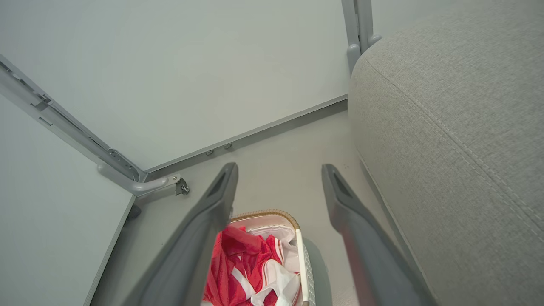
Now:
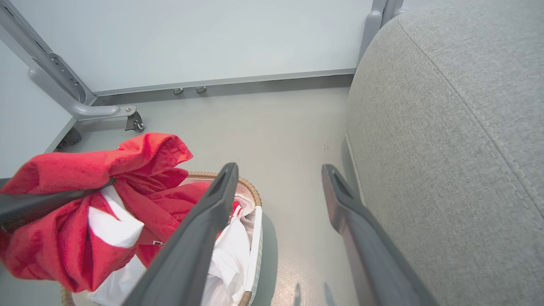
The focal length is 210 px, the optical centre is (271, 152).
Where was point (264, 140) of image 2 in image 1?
[290, 175]
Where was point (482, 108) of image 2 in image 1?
[434, 111]
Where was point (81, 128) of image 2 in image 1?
[139, 202]
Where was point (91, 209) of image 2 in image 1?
hidden
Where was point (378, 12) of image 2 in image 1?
[355, 45]
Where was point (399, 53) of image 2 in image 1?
[371, 83]
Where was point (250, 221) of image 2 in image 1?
[294, 245]
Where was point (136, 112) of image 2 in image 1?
[181, 178]
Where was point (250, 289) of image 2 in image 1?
[307, 300]
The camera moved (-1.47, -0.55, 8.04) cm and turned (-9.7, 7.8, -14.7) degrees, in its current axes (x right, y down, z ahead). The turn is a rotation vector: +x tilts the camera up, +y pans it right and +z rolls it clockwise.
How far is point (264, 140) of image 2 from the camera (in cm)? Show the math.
Match in image 1: (290, 175)
Lens distortion: small
With the camera's turn undone = (290, 175) rotated by (9.7, -7.8, 14.7) degrees = (260, 140)
Disparity in x = 260 − 264 = -4 px, too small to triangulate
Depth ≈ 61.6 cm
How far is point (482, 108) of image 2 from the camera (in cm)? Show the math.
Match in image 1: (434, 111)
Lens distortion: too large to triangulate
Depth ≈ 16.9 cm
